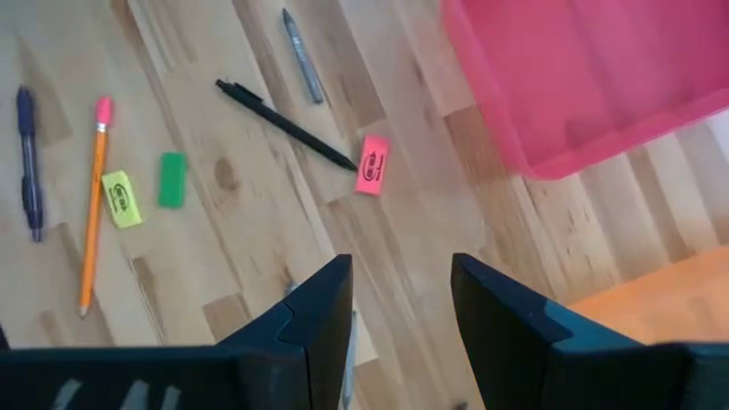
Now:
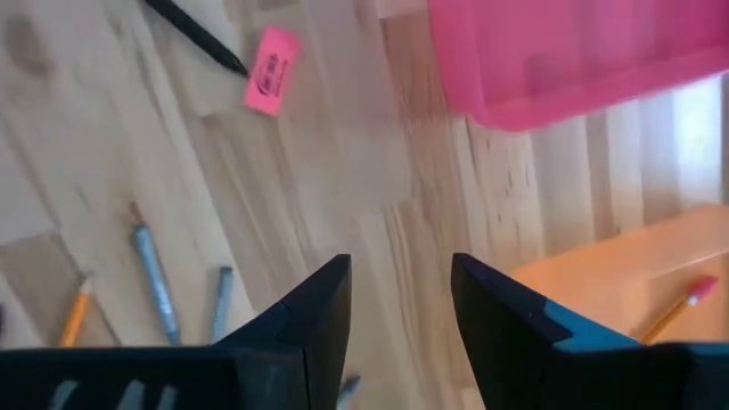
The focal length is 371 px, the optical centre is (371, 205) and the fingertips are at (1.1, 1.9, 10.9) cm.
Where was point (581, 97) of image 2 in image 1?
[614, 142]
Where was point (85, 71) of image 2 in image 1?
[257, 184]
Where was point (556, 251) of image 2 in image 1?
[633, 275]
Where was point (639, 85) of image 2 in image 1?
[667, 125]
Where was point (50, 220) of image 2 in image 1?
[237, 284]
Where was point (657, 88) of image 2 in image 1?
[687, 122]
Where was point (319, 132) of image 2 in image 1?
[410, 202]
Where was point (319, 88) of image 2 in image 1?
[406, 171]
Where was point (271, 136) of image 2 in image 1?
[376, 209]
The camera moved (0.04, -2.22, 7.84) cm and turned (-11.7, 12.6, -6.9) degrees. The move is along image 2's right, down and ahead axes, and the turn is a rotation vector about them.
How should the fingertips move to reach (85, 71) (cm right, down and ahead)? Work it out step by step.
Match in image 1: (257, 184)
Lens distortion: small
Without the rotation = (257, 184) rotated by (11.7, -12.6, 6.9) degrees = (162, 78)
Disparity in x = 162 - 85 = 77 px
Pixels from centre = 162 - 371 = -209 px
Depth = (focal length · move right - pixels from centre · move ahead) / disparity = (371 · 0.04 - (-209) · 7.84) / 77 = (14.84 - (-1638.56)) / 77 = 1653.4 / 77 = 21.5 cm
Right of the camera ≈ -16.8 cm
Down from the camera ≈ -7.9 cm
From the fingertips = (right, down, depth) - fingertips = (-16.8, -7.9, 21.5) - (1.1, 1.9, 10.9) = (-17.9, -9.8, 10.6) cm
Between the fingers? no
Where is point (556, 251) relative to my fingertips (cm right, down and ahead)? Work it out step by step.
Match in image 1: (633, 275)
Lens distortion: small
Without the rotation = (633, 275) rotated by (11.7, -12.6, 6.9) degrees = (517, 217)
Disparity in x = 517 - 556 = -39 px
Pixels from centre = 517 - 371 = 146 px
Depth = (focal length · move right - pixels from centre · move ahead) / disparity = (371 · 0.04 - 146 · 7.84) / (-39) = (14.84 - 1144.64) / (-39) = -1129.8 / (-39) = 29.0 cm
Right of the camera = (x - centre x) · depth / focal length = (556 - 371) · 29.0 / 371 = 14.5 cm
Down from the camera = (y - centre y) · depth / focal length = (251 - 205) · 29.0 / 371 = 3.6 cm
From the fingertips = (right, down, depth) - fingertips = (14.5, 3.6, 29.0) - (1.1, 1.9, 10.9) = (13.4, 1.7, 18.1) cm
Between the fingers? no
